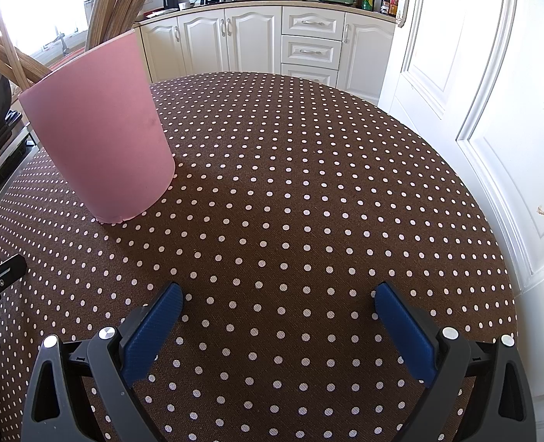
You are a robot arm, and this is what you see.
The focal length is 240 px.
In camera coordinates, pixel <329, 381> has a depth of 0.087 metres.
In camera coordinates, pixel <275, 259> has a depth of 0.123 metres.
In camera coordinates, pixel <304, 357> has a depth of 0.095 metres.
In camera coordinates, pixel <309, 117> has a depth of 0.205 metres.
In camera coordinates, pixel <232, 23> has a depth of 1.183 metres.
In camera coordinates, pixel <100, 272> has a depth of 0.116 metres.
